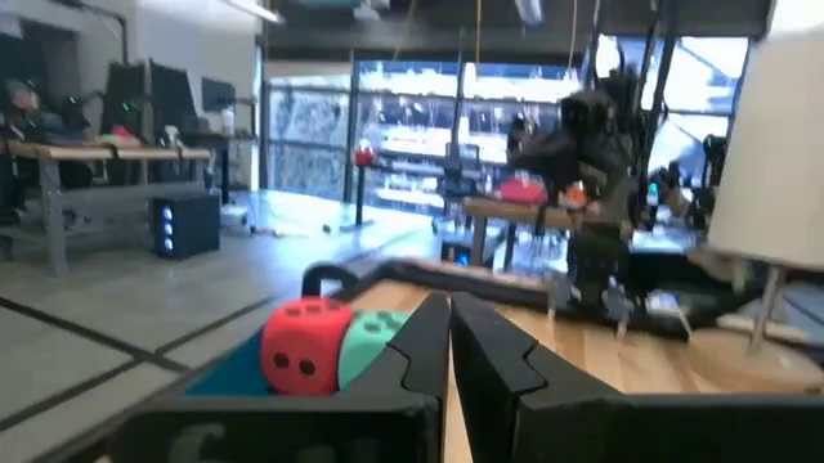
how far left right up down to get on the turquoise die at [376, 326]
A rough figure will do. 2 inches to the left and 7 inches down to line up with the turquoise die at [376, 326].
At what distance from the camera does the turquoise die at [376, 326] appear? A rough figure will do. 16 inches or so.
How far is the red die at [304, 329] from the end of the gripper fingers? A rough figure will do. 12 inches away.
